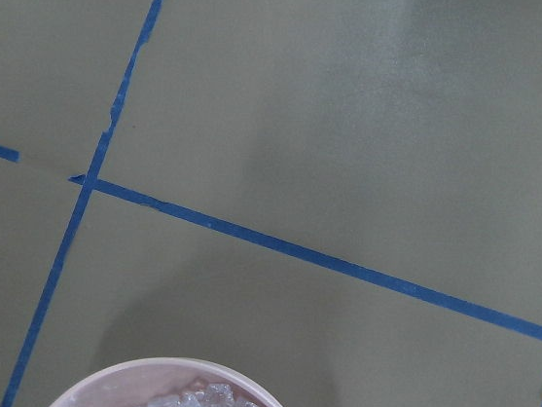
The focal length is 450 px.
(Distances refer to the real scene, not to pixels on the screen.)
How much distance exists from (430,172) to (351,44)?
0.417 feet

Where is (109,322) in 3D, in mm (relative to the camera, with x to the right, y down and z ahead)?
(-135, 100, 375)

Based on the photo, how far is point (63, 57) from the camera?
412 mm

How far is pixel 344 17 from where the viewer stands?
38.7 centimetres

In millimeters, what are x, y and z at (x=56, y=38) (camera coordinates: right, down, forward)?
(-196, -151, 416)

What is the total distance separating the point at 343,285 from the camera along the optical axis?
0.358m

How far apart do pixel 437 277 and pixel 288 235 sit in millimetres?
122

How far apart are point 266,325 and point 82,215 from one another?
0.605ft

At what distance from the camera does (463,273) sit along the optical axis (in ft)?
1.145

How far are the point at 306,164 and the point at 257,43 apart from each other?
115mm

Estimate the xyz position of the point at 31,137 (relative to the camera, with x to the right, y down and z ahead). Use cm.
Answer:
(-21.4, -5.9, 40.5)

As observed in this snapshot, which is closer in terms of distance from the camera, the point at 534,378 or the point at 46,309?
the point at 534,378

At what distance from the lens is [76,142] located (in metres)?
0.400

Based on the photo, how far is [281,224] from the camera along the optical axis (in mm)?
370

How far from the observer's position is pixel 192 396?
1.091ft

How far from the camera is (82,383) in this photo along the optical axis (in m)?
0.272

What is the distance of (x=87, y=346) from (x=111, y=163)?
156 mm

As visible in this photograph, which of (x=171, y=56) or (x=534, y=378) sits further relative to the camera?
(x=171, y=56)

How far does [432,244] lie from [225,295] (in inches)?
6.73

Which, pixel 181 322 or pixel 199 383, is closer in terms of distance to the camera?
pixel 199 383

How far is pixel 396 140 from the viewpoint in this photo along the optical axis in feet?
1.209
